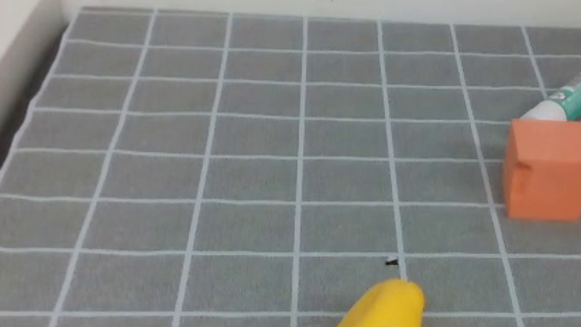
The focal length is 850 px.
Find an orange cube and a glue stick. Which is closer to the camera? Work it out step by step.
Orange cube: pixel (549, 155), depth ~ 41.1 cm
Glue stick: pixel (564, 105), depth ~ 48.1 cm
Compare the depths: 41.1 < 48.1
Closer to the camera: orange cube
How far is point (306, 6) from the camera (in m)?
0.595
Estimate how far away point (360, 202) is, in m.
0.435
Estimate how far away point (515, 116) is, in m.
0.504
